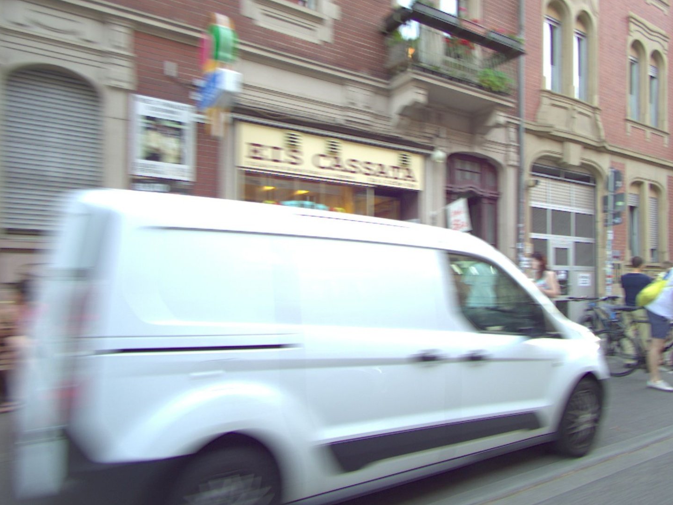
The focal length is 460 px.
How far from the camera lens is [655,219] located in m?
13.6

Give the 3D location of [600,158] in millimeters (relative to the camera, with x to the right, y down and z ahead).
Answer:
(6604, -2252, 11920)

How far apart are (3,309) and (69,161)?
1870 millimetres

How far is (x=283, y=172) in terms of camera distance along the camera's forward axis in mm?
6894

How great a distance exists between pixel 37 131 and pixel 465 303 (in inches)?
207

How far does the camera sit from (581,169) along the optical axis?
1184 centimetres

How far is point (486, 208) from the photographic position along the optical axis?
10087 mm

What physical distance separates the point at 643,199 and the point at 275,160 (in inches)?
446

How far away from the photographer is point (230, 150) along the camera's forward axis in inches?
256

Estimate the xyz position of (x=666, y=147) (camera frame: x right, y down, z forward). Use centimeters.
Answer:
(958, -292, 1392)

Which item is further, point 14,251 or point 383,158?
point 383,158

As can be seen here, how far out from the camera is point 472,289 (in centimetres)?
306

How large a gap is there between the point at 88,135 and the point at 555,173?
9.97m

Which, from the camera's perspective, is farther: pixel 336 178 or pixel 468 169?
pixel 468 169

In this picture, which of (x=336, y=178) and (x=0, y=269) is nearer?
(x=0, y=269)

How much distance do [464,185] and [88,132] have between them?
681 centimetres

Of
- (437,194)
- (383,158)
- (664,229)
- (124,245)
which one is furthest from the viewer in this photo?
(664,229)

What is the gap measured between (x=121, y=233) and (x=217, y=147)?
465 centimetres

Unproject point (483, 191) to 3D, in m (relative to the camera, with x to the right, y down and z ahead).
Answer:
(3.02, -1.20, 9.65)

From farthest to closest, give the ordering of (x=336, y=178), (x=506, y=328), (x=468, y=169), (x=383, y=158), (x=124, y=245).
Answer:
1. (x=468, y=169)
2. (x=383, y=158)
3. (x=336, y=178)
4. (x=506, y=328)
5. (x=124, y=245)

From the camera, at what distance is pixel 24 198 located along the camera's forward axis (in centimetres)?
526

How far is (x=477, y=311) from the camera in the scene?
3156 millimetres

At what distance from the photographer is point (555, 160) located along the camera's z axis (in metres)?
11.1
